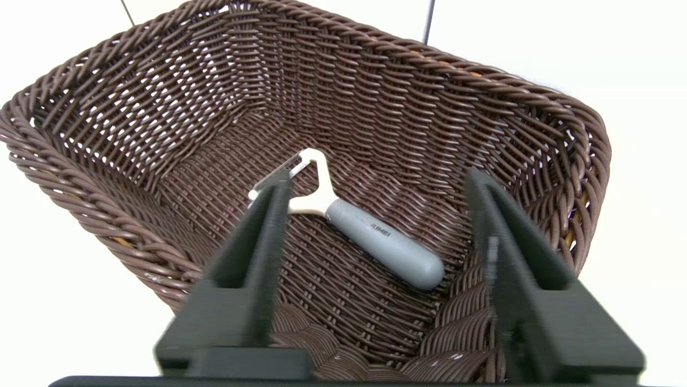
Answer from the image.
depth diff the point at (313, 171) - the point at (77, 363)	0.082 m.
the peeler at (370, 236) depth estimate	0.221 m.
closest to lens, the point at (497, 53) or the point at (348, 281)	The point at (348, 281).
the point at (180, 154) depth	0.286 m.
